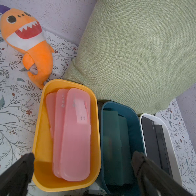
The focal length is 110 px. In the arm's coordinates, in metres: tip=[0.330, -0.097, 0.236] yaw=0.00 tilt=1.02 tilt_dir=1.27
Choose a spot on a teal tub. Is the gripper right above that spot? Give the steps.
Teal tub: pixel (119, 106)
Spot straight below the gripper: (47, 158)
Error right in the image ≈ 0.208 m
Error up in the image ≈ 0.151 m
Image right, in the arm's axes = (cos(yaw), sin(yaw)) = (cos(0.00), sin(0.00)) = (1.000, 0.000)
Image up, in the arm's axes = (-sin(yaw), cos(yaw)) = (0.000, 1.000)
Move = error right · image right + error up · image up = 0.208 · (1.000, 0.000) + 0.151 · (0.000, 1.000) = (0.208, 0.151) m
Target = tip + move = (0.330, -0.097) + (0.208, 0.151) = (0.538, 0.054) m
Length of the move = √(0.208² + 0.151²) = 0.257 m
Lined up (within 0.02 m)? 0.257 ≥ 0.02, so no
